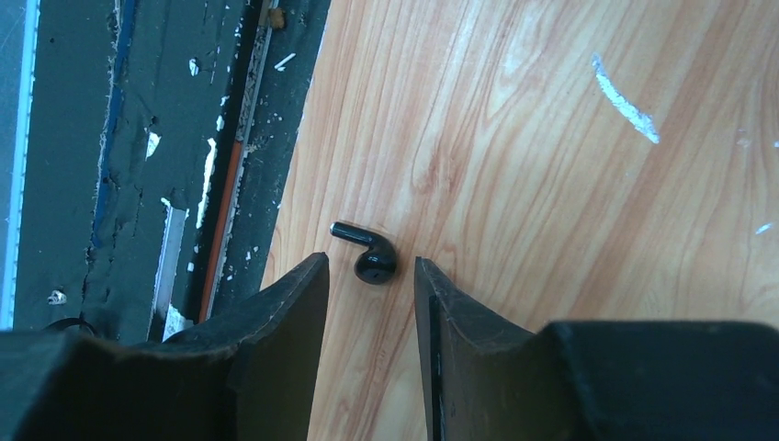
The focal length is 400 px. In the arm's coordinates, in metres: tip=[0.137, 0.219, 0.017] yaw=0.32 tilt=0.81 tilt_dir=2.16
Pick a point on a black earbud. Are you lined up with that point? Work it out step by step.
Black earbud: at (377, 261)
Going straight down, the gripper lands at: (369, 266)
Gap right in the image ≈ 0.003 m
Gap up in the image ≈ 0.002 m
Image right, in the arm's axes = (cos(yaw), sin(yaw)) = (cos(0.32), sin(0.32)) = (0.949, 0.315)
Image up, in the arm's axes = (-sin(yaw), cos(yaw)) = (-0.315, 0.949)
Move = gap right × image right + gap up × image up = 0.003 × (0.949, 0.315) + 0.002 × (-0.315, 0.949) = (0.002, 0.003) m
Goal = tip + move = (0.137, 0.219) + (0.002, 0.003) = (0.139, 0.222) m
Length of the move = √(0.002² + 0.003²) = 0.004 m
Lined up (within 0.02 m)? 0.004 < 0.02, so yes
